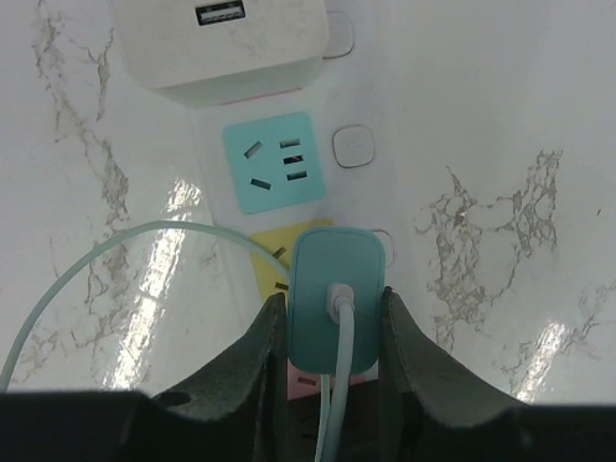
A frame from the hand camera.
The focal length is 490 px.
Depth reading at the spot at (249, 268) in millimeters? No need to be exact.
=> 224 millimetres
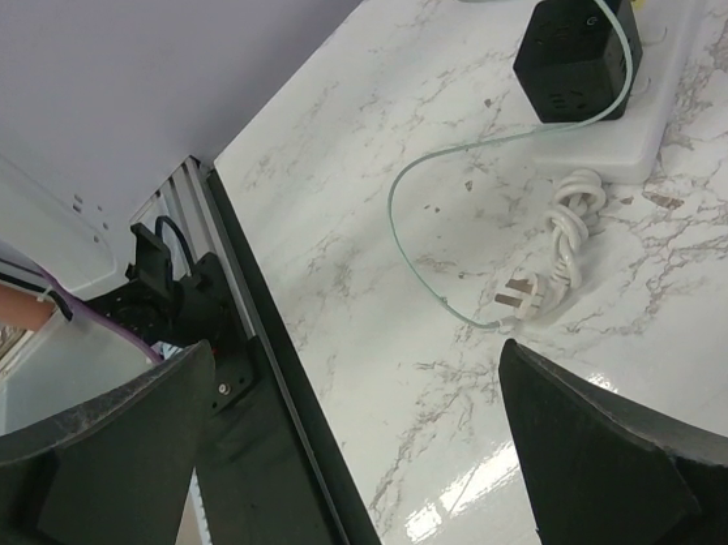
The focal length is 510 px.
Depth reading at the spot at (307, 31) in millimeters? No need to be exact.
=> 704 millimetres
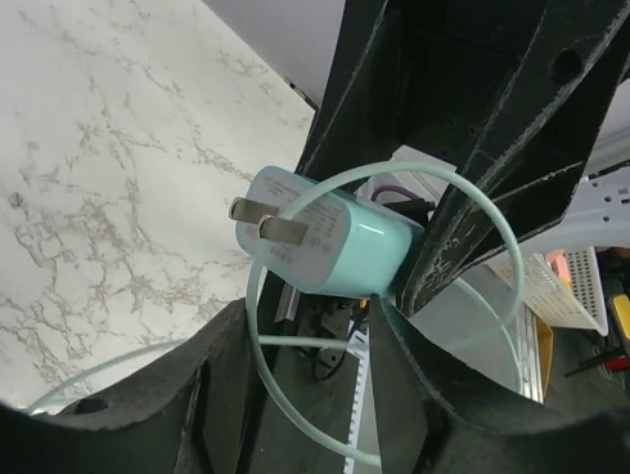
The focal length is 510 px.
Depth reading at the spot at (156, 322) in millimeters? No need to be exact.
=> 415 millimetres
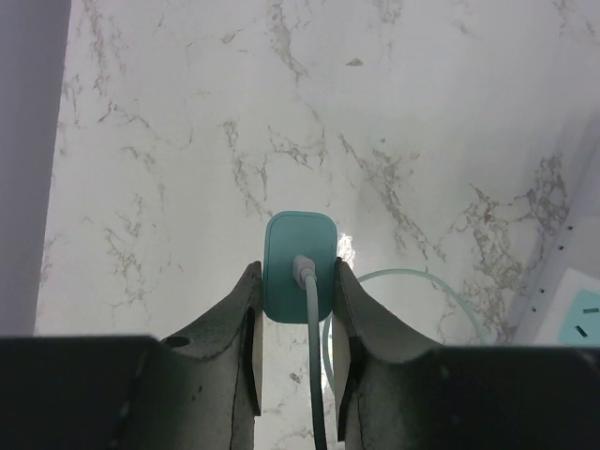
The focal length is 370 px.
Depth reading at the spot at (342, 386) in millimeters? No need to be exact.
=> 98 millimetres
